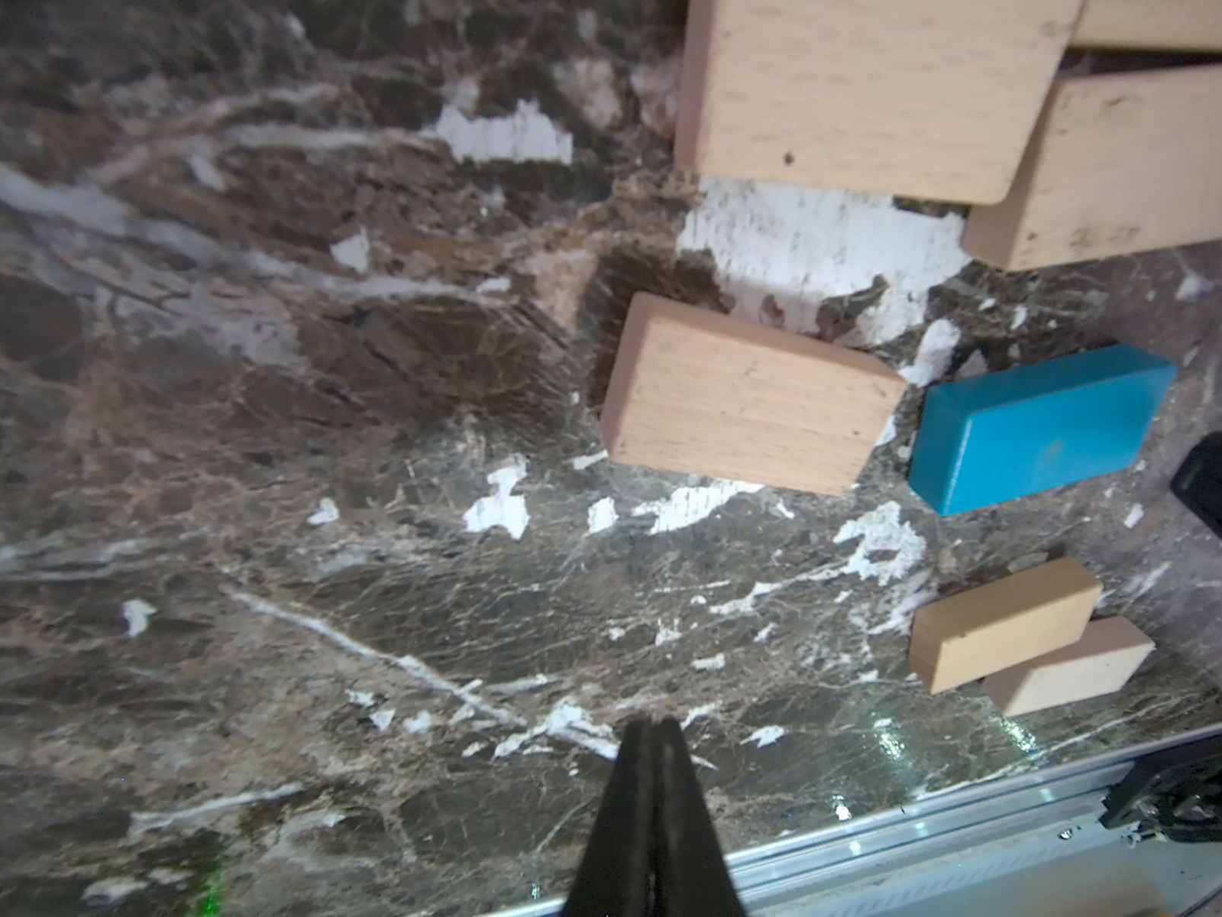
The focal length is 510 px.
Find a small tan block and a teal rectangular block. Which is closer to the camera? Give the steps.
Small tan block: pixel (1019, 616), depth ≈ 16.9 cm
Teal rectangular block: pixel (1019, 431), depth ≈ 12.4 cm
Comparison: 12.4 < 16.9
Closer: teal rectangular block
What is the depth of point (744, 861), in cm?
25.5
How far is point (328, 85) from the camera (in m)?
0.07
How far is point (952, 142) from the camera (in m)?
0.09
